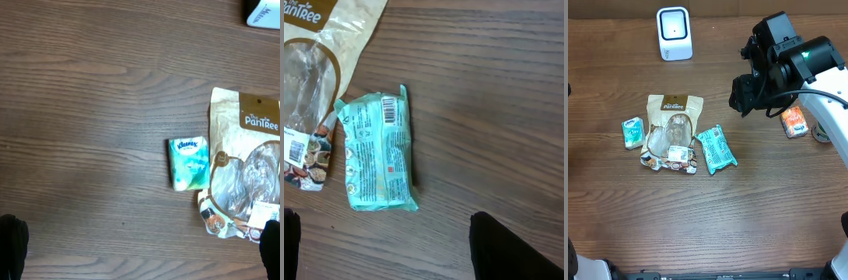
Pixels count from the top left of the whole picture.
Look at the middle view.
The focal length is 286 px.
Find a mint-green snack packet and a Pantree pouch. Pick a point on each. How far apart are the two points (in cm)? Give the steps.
Mint-green snack packet: pixel (378, 150), depth ~ 28.9 cm
Pantree pouch: pixel (300, 74), depth ~ 29.1 cm
Difference in the image plane ~ 11.2 cm
Depth difference = 29.1 - 28.9 = 0.2 cm
Total distance = sqrt(difference in the image plane**2 + depth difference**2) = sqrt(11.2**2 + 0.2**2) = 11.2 cm
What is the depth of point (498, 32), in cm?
26.2
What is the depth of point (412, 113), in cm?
29.5
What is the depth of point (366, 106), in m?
0.284
